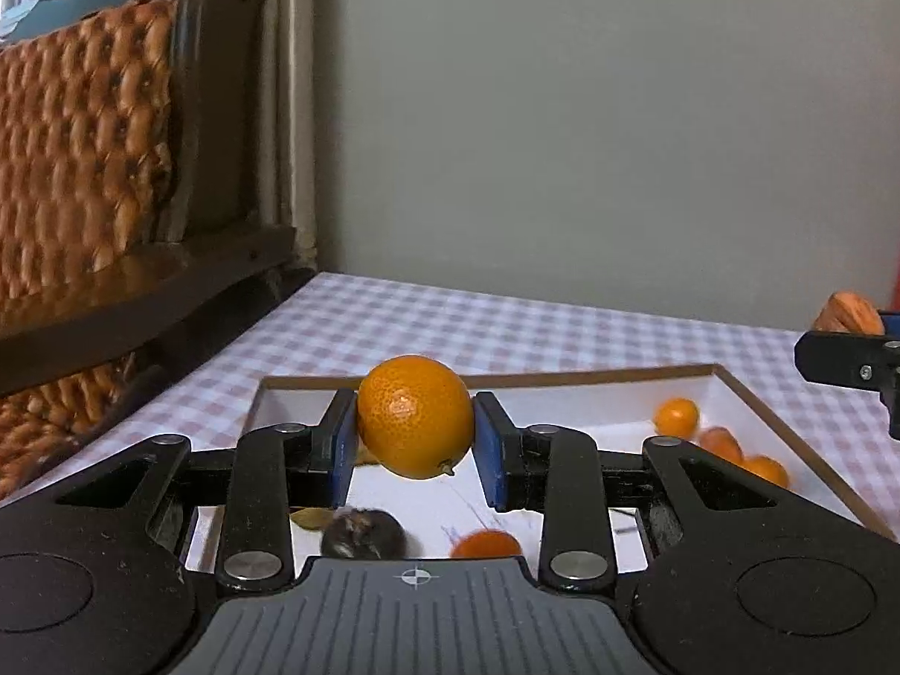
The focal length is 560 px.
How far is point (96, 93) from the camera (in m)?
0.560
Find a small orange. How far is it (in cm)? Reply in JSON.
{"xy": [414, 406], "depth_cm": 13.6}
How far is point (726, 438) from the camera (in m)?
0.310
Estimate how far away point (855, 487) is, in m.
0.277
